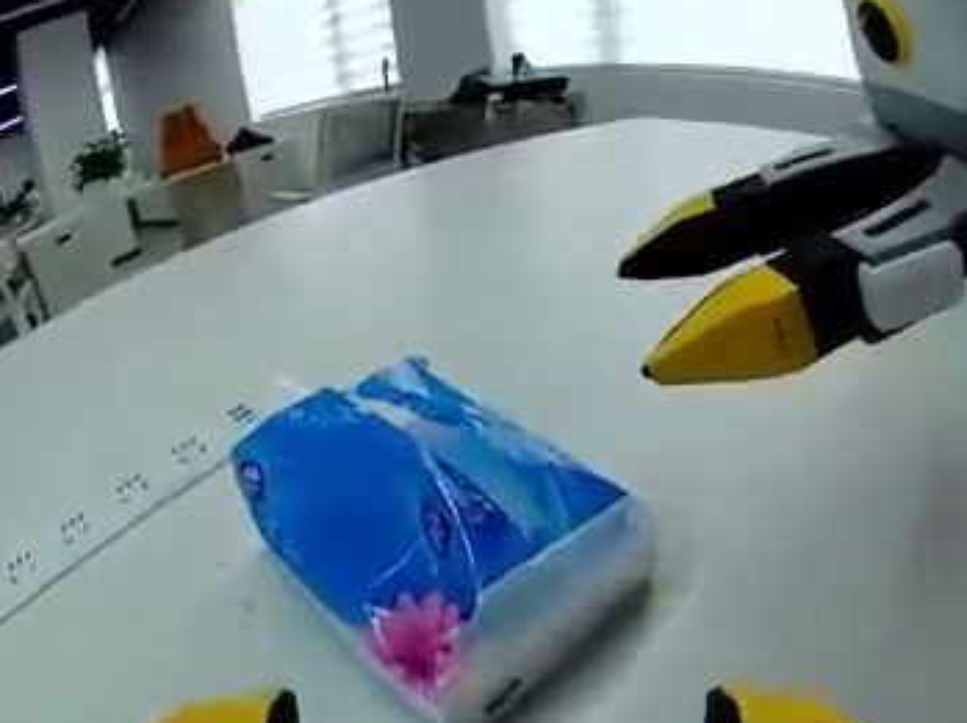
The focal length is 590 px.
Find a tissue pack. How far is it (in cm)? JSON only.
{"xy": [450, 538], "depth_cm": 16.3}
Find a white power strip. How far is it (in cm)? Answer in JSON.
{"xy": [98, 522], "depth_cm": 26.0}
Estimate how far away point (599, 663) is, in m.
0.184
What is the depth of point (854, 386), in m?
0.307
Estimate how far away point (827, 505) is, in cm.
23.1
